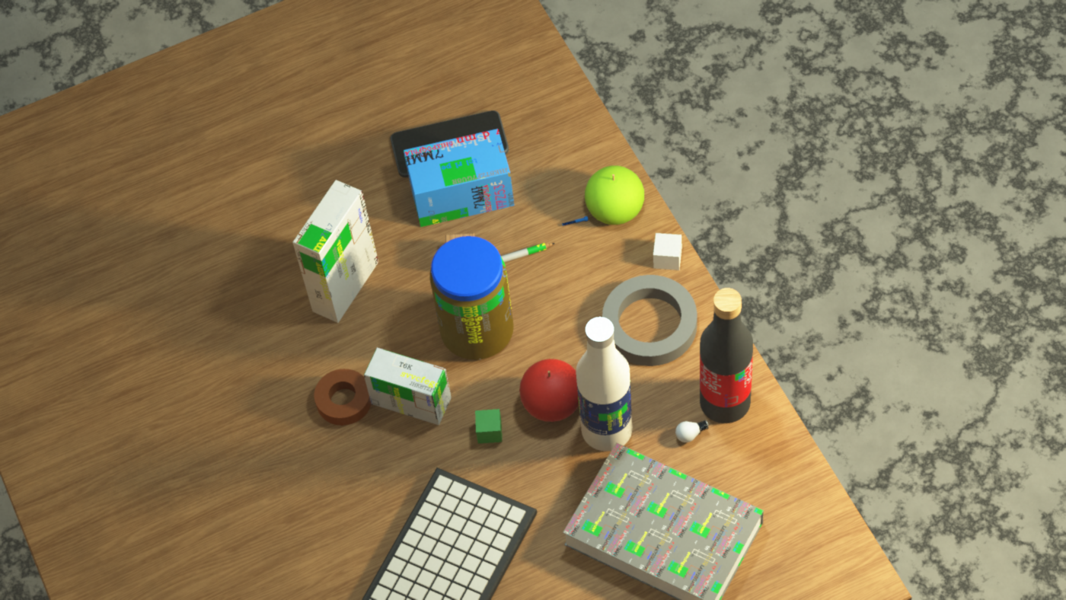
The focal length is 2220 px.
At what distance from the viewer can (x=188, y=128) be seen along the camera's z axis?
2.871 meters

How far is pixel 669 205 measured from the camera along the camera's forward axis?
3701 millimetres

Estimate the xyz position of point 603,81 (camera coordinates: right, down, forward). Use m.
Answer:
(0.122, -0.378, 3.842)

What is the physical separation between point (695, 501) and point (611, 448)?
131 millimetres

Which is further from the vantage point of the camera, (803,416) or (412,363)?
(803,416)

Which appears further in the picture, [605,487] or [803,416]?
[803,416]

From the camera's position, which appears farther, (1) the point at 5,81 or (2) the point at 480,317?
(1) the point at 5,81

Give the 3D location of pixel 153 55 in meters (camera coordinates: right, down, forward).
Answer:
(-0.503, -0.324, 2.937)

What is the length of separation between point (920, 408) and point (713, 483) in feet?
3.278

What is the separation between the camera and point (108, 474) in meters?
2.615

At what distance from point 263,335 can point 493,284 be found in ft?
1.080

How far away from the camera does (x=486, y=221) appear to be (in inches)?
108.92

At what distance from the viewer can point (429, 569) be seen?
2.508m

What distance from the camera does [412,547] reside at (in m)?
2.523

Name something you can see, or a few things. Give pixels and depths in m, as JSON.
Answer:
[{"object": "pen", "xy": [526, 251], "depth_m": 2.730}, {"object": "bulb", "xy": [690, 430], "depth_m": 2.572}]

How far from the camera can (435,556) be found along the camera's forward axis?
2.518 meters

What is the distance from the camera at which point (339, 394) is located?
265.2 centimetres

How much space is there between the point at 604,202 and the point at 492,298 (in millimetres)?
230
